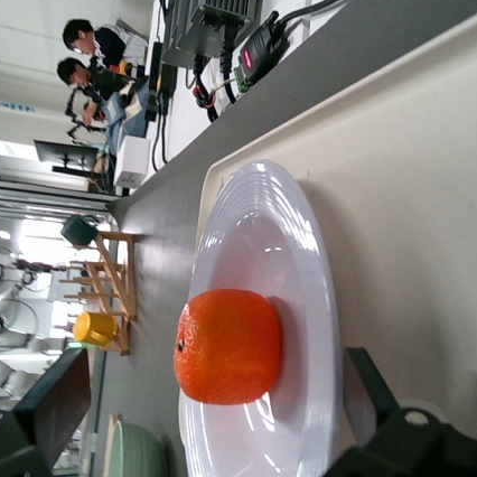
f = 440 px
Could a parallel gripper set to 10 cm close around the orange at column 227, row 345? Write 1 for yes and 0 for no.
1
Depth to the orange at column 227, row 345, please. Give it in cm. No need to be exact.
24 cm
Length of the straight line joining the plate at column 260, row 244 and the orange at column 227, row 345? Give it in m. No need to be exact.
0.08 m
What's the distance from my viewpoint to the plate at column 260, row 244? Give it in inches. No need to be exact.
12 in
